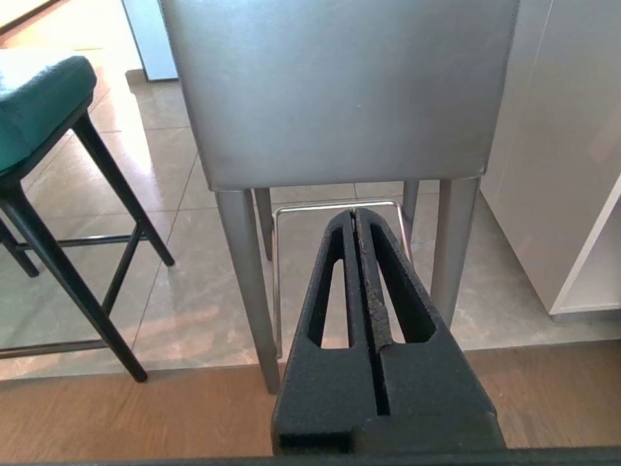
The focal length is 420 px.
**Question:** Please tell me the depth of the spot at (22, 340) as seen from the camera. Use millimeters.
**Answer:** 1082 millimeters

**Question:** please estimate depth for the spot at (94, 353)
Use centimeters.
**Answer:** 103.7 centimeters

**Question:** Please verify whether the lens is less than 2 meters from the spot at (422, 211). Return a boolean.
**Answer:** True

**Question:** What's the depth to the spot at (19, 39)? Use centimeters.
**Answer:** 305.1 centimeters

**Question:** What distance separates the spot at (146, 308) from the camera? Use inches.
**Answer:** 44.7 inches

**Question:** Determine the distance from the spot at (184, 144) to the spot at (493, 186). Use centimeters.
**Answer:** 125.1 centimeters

